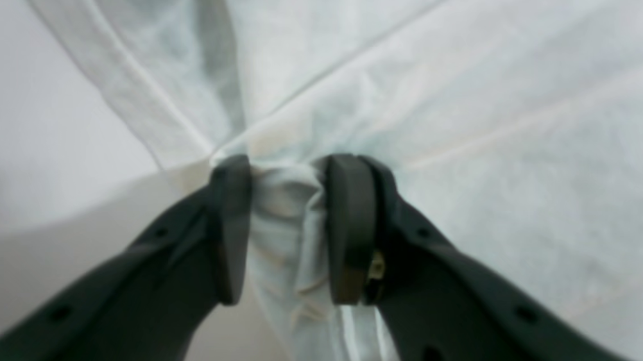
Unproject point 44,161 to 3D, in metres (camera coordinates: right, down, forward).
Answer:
(-0.100, -0.007, 0.120)

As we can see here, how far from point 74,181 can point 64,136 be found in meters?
0.016

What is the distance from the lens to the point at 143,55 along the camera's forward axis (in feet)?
0.348

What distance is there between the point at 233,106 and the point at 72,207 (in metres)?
0.077

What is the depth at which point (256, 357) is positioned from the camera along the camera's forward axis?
0.135 meters

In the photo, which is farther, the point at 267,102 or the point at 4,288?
the point at 4,288

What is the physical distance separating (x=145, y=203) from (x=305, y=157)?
0.198ft

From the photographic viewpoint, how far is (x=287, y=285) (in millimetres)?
112

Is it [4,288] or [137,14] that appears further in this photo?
[4,288]

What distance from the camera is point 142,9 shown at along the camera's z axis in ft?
0.337

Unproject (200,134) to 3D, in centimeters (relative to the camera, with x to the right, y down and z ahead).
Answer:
(-3.7, -1.4, 10.5)

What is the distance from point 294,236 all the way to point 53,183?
93mm

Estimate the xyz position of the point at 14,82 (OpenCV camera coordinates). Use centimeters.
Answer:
(-10.4, -3.3, 11.2)

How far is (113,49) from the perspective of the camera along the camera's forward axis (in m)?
0.106

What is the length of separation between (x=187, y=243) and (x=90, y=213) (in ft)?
0.240

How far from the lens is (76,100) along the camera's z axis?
0.111 metres

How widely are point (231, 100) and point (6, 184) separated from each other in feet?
0.323

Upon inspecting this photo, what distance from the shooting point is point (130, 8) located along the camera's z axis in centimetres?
10.2

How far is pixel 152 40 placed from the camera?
0.105 m

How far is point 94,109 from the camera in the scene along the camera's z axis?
11.1 cm
